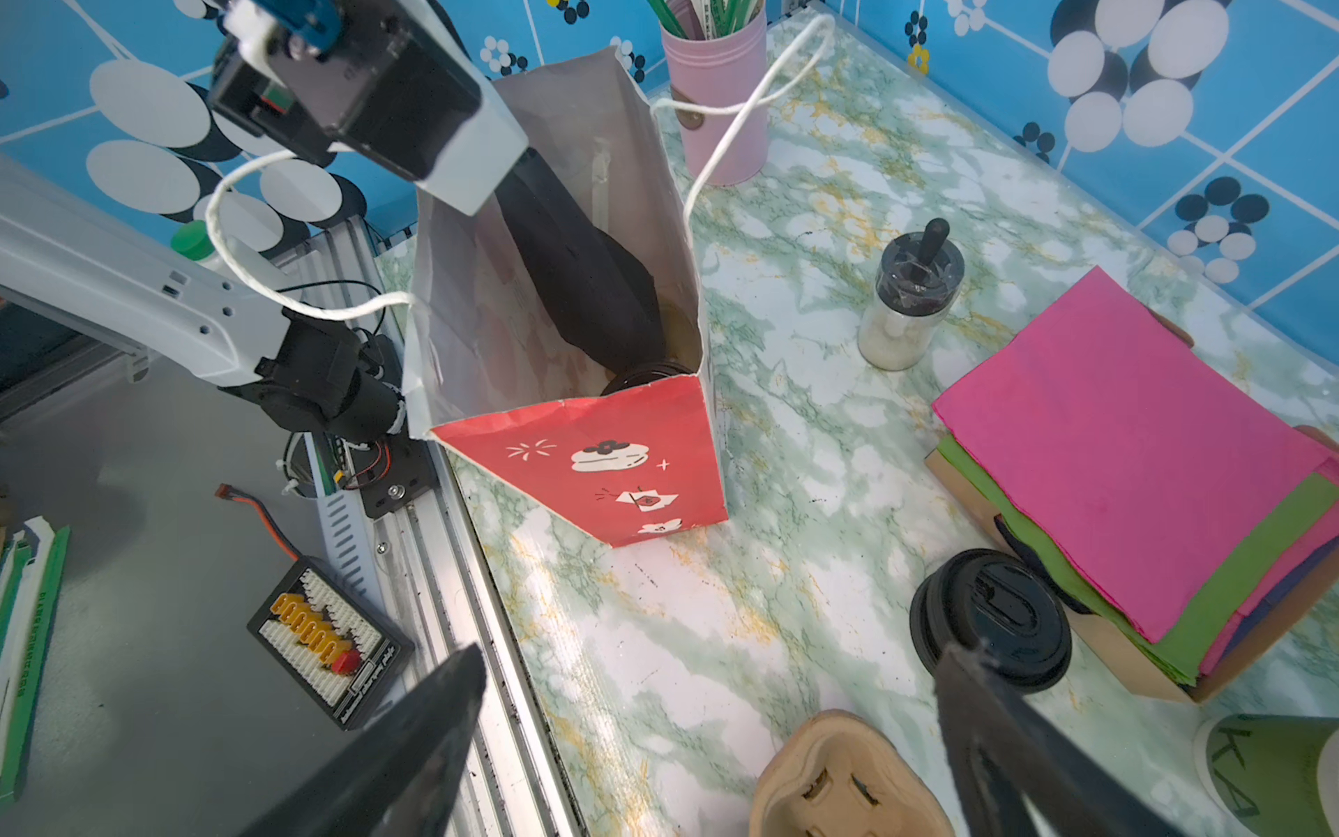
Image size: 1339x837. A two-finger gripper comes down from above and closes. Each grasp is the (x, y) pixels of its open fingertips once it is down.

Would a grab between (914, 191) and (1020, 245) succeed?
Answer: No

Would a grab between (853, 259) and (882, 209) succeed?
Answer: No

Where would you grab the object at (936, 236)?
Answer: [[877, 230], [979, 292]]

